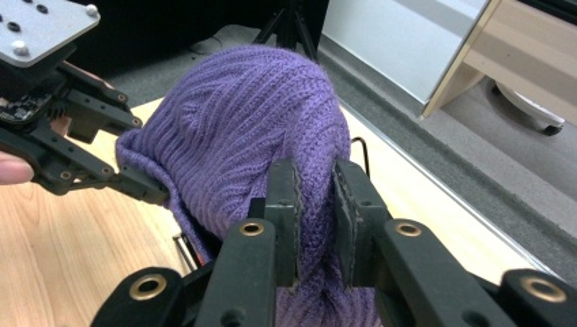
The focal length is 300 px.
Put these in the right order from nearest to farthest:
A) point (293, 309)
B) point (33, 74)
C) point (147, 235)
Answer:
point (293, 309) → point (33, 74) → point (147, 235)

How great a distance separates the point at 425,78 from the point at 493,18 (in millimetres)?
338

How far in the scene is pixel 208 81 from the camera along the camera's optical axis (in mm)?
161

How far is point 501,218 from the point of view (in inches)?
44.70

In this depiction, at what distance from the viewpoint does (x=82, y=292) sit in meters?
0.308

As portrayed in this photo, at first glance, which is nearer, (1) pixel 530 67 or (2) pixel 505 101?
(1) pixel 530 67

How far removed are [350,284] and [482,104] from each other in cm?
182.9

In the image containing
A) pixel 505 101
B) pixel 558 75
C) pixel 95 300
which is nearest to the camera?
pixel 95 300

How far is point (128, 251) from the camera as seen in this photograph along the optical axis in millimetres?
340

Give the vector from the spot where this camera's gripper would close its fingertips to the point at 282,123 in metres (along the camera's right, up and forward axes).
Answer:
(-0.011, 0.023, 0.011)

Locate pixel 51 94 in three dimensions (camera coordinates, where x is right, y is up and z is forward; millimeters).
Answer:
(-151, 44, 187)

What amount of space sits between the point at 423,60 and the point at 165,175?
1399mm

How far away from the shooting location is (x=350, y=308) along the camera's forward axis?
0.309ft

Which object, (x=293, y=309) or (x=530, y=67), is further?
(x=530, y=67)

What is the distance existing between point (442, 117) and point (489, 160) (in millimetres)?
290

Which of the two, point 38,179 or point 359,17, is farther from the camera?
point 359,17

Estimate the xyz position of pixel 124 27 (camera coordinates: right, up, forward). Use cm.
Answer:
(-69.5, 57.5, 124.9)

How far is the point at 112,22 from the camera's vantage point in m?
1.201

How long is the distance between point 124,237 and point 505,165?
149.8cm

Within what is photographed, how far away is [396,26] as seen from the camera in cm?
134.1

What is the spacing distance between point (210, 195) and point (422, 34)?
1.397m

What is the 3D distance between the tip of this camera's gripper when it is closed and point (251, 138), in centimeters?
3.8

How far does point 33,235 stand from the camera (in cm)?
34.0

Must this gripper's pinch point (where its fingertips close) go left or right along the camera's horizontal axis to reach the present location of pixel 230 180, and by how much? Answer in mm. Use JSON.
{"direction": "left", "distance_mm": 36}

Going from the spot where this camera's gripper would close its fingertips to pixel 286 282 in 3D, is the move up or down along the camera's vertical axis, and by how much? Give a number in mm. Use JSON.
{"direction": "down", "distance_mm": 25}

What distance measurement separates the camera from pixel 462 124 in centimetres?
144.2

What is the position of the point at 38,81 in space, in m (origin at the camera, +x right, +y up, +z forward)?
(-0.146, 0.048, 0.172)
